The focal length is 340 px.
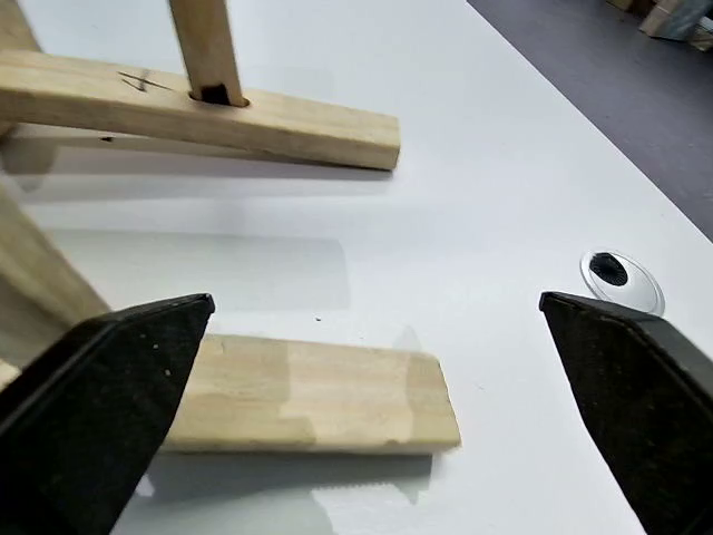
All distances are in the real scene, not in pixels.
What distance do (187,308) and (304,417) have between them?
57 millimetres

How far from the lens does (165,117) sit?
185 mm

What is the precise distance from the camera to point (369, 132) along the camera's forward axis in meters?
0.220

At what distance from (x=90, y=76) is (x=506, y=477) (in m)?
0.279

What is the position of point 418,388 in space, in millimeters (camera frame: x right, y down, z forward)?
(20, 41, 134)

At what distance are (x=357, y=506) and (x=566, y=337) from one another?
93 mm

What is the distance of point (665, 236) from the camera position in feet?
0.872

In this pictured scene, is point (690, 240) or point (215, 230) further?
point (690, 240)

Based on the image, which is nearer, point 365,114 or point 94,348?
point 94,348

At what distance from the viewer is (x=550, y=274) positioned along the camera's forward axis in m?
0.214

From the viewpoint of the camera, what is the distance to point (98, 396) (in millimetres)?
60

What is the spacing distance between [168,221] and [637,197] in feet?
1.166

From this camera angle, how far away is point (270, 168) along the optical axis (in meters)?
0.213

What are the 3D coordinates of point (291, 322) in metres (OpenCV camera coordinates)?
(-0.035, 0.017, 0.154)

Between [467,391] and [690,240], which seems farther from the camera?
[690,240]

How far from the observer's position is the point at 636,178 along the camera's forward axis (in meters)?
0.307

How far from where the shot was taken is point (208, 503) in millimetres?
114

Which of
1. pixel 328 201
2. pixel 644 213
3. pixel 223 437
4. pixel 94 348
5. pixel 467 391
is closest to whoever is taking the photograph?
pixel 94 348

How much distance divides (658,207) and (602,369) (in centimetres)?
30.5

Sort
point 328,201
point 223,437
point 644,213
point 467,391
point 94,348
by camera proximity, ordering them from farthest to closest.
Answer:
point 644,213 → point 328,201 → point 467,391 → point 223,437 → point 94,348

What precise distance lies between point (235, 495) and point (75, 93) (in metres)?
0.205

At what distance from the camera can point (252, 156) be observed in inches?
8.48

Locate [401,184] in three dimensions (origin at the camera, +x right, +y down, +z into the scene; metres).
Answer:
(0.024, -0.069, 0.232)
